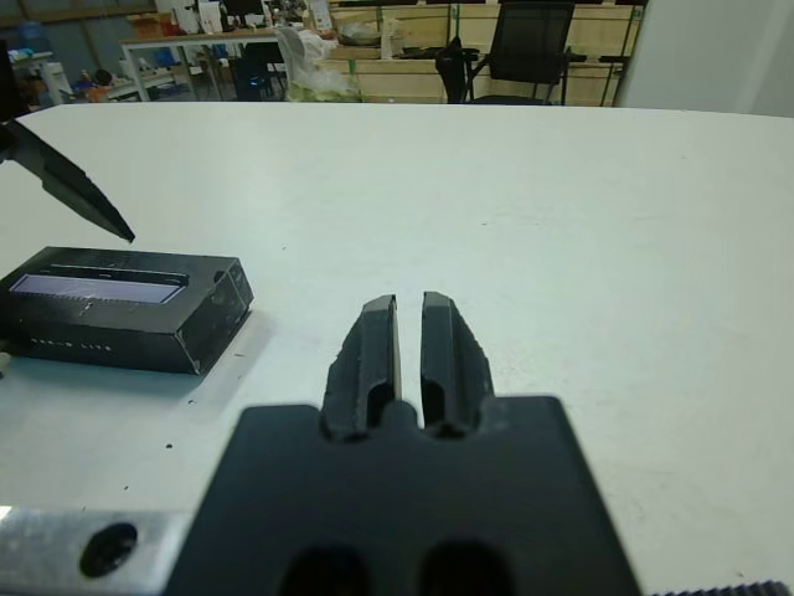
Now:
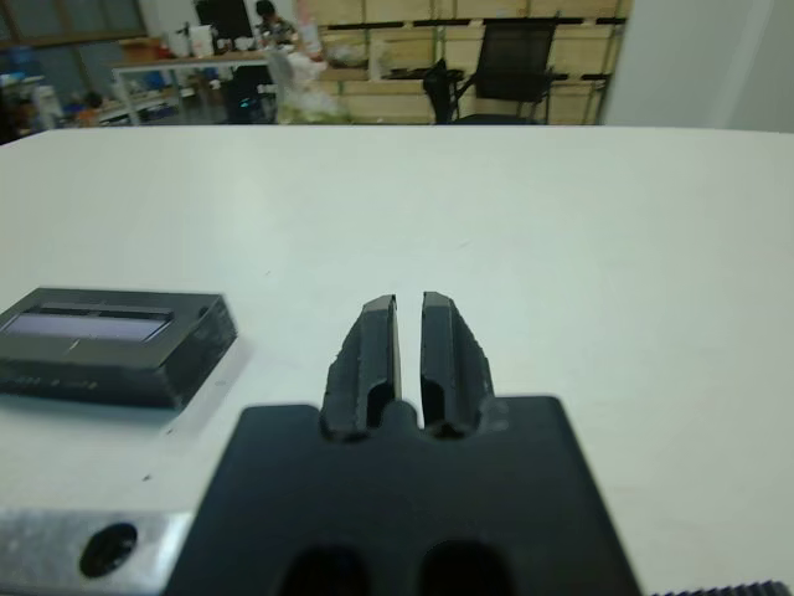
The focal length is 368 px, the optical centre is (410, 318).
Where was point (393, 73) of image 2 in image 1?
[406, 52]
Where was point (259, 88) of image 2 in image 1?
[269, 66]
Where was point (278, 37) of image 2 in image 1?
[288, 14]
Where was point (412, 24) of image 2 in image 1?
[425, 1]
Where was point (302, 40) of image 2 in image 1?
[312, 17]
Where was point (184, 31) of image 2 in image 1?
[193, 7]
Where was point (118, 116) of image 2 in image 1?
[127, 93]
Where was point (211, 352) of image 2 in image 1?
[229, 317]
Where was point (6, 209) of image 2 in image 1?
[18, 180]
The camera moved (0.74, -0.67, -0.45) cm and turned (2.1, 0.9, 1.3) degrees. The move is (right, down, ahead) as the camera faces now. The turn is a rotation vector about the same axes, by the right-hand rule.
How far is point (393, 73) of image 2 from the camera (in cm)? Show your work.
In image 1: (406, 52)
Lens distortion: small
With the camera's turn undone = (406, 52) rotated by (-2.1, -0.9, -1.3) degrees = (395, 72)
Parallax in x = 395 - 393 = 2 px, too small to triangulate
Depth ≈ 256.6 cm
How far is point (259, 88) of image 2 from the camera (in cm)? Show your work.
In image 1: (269, 66)
Lens distortion: small
With the camera's turn undone = (269, 66) rotated by (-2.1, -0.9, -1.3) degrees = (260, 87)
Parallax in x = 260 - 259 = 1 px, too small to triangulate
Depth ≈ 334.1 cm
